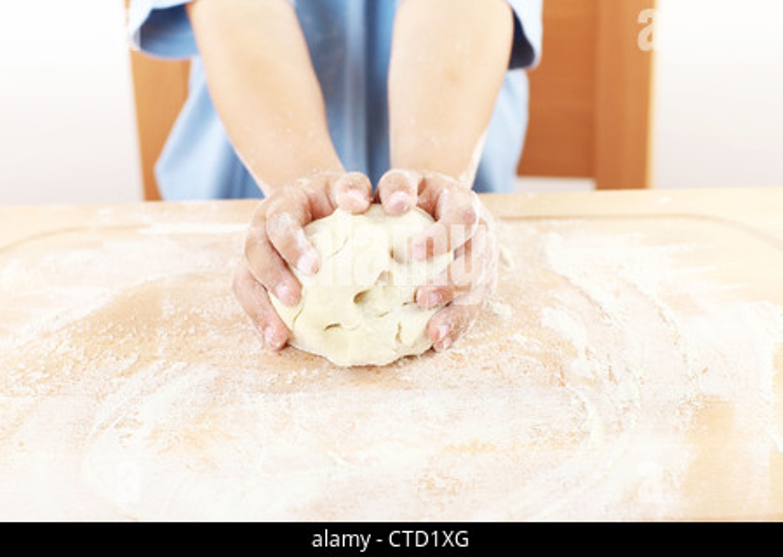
Input: Estimate how far from the lens the ball of dough is. [meters] A rough figure will do.
Output: 0.69 m
